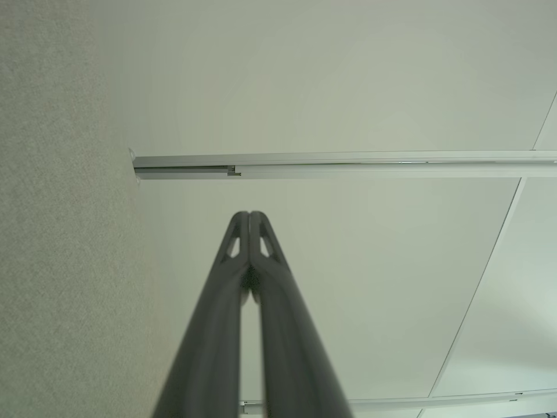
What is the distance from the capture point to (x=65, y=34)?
0.762ft

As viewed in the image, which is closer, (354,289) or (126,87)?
(126,87)

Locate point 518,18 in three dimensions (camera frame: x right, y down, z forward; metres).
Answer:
(0.513, -0.407, 0.601)

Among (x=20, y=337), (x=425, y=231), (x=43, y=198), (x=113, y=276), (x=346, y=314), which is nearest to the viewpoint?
(x=20, y=337)

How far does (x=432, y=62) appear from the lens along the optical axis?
0.64 m

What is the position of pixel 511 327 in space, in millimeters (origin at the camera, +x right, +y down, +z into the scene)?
(872, 443, 1108)

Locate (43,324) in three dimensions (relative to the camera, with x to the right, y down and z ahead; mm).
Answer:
(-176, 87, 196)

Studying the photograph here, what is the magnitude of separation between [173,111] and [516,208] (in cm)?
98.7

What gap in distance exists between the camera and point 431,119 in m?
0.70

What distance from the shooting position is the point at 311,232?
83.7 cm

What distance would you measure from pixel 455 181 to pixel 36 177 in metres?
0.89

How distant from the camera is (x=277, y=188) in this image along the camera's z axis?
76.0 centimetres

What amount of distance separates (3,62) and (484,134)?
0.91 metres

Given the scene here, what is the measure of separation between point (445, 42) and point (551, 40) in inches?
9.66

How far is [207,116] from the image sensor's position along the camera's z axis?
652mm

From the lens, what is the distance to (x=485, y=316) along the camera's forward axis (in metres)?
1.07

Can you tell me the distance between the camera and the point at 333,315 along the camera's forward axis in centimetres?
100.8

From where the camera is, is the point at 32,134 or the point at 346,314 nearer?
the point at 32,134

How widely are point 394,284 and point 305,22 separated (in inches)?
31.76

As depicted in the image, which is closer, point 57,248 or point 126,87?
point 57,248

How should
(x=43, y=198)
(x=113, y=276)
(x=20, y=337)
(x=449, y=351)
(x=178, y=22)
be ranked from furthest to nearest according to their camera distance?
(x=449, y=351) > (x=178, y=22) > (x=113, y=276) > (x=43, y=198) > (x=20, y=337)

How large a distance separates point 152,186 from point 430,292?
3.111 feet

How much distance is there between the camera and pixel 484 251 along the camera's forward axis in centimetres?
92.4
